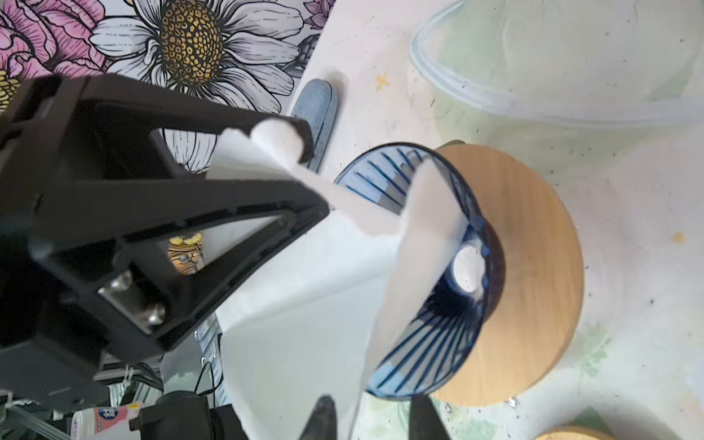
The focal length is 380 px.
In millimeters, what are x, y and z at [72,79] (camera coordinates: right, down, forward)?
(-102, -49, 143)

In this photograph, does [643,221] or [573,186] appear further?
[573,186]

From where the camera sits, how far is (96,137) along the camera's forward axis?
142mm

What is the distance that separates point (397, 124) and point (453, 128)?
0.069 meters

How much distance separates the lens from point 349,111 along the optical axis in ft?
1.464

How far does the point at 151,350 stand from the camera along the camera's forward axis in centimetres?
13.8

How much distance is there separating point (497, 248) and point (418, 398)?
0.329ft

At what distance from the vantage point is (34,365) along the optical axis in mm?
112

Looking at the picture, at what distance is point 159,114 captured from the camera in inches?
5.57

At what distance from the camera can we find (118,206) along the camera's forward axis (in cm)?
10.9

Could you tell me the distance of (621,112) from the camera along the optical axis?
24.3cm

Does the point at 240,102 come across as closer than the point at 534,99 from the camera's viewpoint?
No

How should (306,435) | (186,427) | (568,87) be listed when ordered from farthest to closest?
1. (186,427)
2. (568,87)
3. (306,435)

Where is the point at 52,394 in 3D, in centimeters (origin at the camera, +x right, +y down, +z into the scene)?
(-9.1, 4.9, 12.3)

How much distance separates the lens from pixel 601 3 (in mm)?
258

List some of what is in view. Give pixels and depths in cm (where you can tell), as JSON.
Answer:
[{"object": "cone", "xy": [403, 369]}, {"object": "wooden collar", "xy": [532, 251], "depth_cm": 16.2}]

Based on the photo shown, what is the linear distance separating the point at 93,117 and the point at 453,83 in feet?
0.953

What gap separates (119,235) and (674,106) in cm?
29.7
